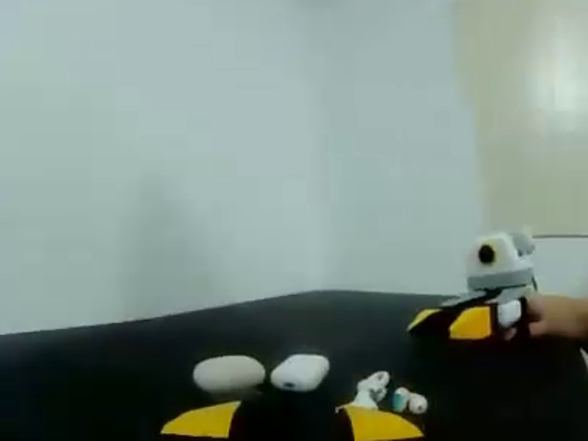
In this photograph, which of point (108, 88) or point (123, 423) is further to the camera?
point (108, 88)

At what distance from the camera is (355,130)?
938 millimetres

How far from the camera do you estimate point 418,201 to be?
82.5cm

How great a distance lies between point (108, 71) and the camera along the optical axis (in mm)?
526

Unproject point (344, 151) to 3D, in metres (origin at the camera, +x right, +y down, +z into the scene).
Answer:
(0.156, -0.214, 0.958)

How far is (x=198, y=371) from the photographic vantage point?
0.234 m

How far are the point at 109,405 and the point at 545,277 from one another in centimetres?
88.3

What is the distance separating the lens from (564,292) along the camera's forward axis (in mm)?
565

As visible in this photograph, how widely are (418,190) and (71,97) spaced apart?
2.822ft

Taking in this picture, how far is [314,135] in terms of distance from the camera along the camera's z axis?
39.10 inches

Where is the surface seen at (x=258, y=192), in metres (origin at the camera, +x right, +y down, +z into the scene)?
(-0.092, -0.074, 0.816)

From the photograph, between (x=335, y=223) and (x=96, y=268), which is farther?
(x=335, y=223)

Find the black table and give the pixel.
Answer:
(29,371)

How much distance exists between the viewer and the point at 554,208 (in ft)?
1.958

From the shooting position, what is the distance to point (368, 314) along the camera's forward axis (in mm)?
554

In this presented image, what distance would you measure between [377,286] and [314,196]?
33.2cm

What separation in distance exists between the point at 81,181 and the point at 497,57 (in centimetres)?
104.4

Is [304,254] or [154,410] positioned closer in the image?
[154,410]
